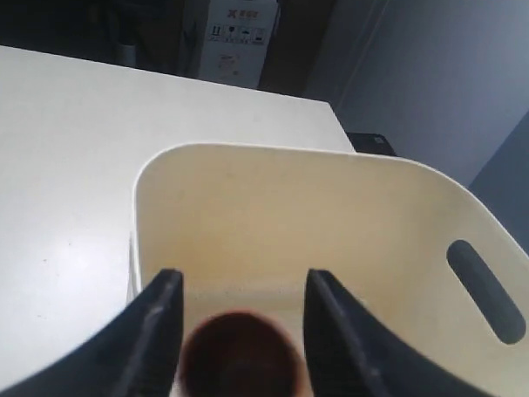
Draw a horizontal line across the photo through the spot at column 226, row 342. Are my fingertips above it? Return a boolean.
true

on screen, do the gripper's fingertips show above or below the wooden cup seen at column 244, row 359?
above

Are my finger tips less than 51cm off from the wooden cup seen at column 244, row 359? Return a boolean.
true

